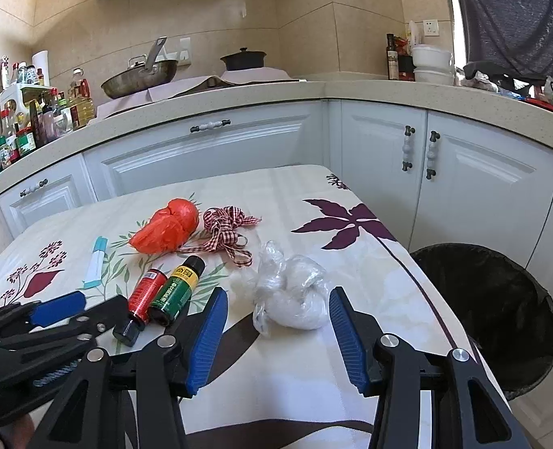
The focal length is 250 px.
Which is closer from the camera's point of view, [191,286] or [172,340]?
[172,340]

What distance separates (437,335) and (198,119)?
71.8 cm

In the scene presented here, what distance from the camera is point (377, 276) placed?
19.9cm

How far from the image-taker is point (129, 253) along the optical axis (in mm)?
266

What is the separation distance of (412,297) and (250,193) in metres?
0.275

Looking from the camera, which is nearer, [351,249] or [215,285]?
[215,285]

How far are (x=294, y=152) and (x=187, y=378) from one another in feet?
2.699

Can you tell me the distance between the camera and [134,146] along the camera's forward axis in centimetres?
59.8

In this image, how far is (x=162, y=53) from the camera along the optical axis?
33.54 inches

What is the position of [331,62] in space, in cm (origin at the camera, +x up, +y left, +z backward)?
(64.9, -21.6, -82.9)

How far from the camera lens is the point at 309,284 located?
0.524 ft

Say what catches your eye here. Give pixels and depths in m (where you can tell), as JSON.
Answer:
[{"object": "black-lined bin", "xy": [493, 314]}, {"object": "clear plastic wad", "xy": [290, 294]}, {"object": "counter", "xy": [373, 90], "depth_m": 0.573}]

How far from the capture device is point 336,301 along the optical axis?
0.359 feet

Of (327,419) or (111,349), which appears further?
(111,349)

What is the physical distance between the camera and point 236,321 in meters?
0.174

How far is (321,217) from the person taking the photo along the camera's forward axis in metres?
0.294

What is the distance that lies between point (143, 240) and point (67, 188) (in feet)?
1.947

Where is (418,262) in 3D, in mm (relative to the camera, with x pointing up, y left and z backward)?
(-55, -206, -320)
